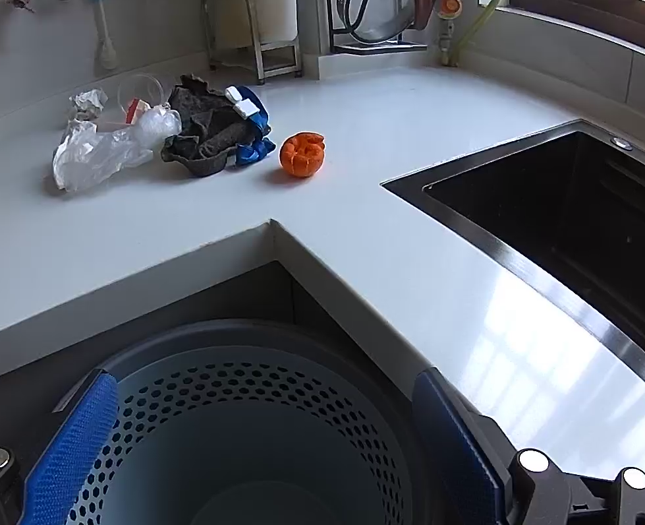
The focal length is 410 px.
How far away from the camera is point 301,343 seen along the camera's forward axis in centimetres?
28.2

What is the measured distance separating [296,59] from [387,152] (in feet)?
1.12

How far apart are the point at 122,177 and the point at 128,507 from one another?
316mm

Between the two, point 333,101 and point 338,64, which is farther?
point 338,64

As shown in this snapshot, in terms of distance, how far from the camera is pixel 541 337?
0.19 meters

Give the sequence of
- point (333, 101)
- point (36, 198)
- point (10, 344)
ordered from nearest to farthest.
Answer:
point (10, 344), point (36, 198), point (333, 101)

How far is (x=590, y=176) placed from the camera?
0.48 m

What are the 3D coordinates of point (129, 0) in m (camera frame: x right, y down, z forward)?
(-0.334, -0.491, 0.570)

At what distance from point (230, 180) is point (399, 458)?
252mm

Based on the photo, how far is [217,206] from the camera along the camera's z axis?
299mm

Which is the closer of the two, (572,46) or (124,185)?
(124,185)

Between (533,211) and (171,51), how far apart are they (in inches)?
27.07

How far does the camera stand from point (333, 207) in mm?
295

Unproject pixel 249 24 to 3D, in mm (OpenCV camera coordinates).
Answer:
(-100, -367, 541)

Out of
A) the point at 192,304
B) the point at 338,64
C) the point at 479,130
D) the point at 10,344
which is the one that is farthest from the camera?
the point at 338,64

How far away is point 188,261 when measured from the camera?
0.26 m

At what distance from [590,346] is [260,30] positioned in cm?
57.6

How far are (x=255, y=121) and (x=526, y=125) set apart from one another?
1.133 ft

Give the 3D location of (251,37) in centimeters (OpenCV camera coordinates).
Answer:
(-10.1, -35.5, 56.0)

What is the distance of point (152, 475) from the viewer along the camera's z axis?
1.053 feet

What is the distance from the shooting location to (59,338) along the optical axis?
228 mm

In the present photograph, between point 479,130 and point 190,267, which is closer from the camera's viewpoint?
point 190,267

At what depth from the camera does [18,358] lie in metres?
0.21
